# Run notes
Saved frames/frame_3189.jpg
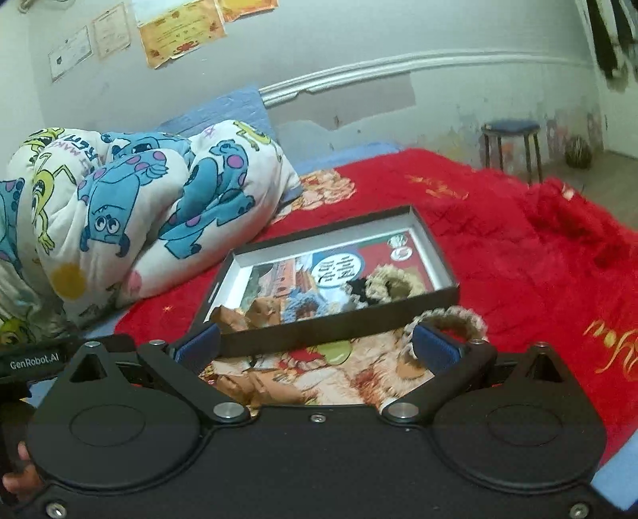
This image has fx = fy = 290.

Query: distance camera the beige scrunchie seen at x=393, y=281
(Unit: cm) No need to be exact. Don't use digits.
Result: thirty-three centimetres
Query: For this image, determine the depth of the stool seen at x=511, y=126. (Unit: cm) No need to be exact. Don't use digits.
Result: one hundred six centimetres
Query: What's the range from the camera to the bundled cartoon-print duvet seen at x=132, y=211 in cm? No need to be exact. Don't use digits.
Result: fifty centimetres
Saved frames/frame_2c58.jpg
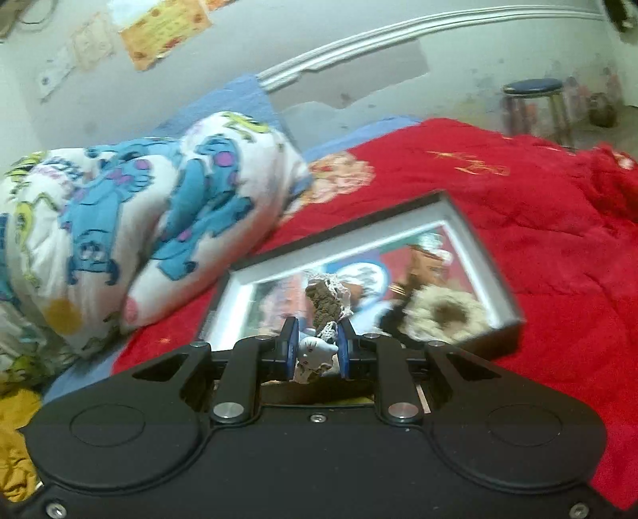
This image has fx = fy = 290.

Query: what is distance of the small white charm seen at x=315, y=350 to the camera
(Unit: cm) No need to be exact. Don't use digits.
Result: thirteen centimetres
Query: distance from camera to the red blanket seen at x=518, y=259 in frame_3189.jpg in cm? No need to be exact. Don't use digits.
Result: thirty-one centimetres
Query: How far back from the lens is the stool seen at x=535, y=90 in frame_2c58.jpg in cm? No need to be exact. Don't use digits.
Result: eighty centimetres
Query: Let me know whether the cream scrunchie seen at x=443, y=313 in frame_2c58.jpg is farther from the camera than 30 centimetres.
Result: no
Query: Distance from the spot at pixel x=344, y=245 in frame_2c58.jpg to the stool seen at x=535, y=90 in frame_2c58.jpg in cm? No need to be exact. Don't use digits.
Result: one hundred ten centimetres
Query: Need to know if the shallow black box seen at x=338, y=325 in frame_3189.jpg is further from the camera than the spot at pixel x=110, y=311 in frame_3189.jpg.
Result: no
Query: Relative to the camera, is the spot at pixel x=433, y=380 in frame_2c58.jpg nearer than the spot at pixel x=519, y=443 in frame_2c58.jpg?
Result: no
